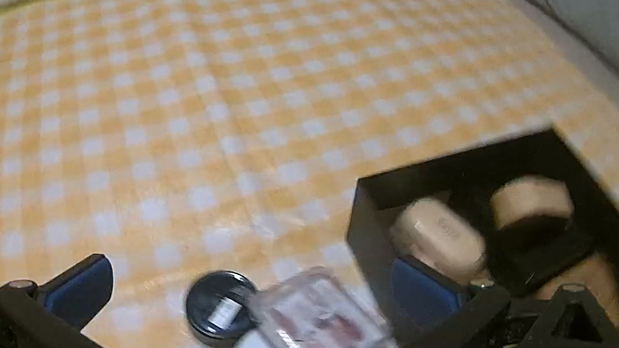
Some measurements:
| spatial distance the black round lid at 219,317 to the yellow checked cloth at 181,123 | 0.185 meters |
| the black round lid at 219,317 aperture needed | 0.041 meters |
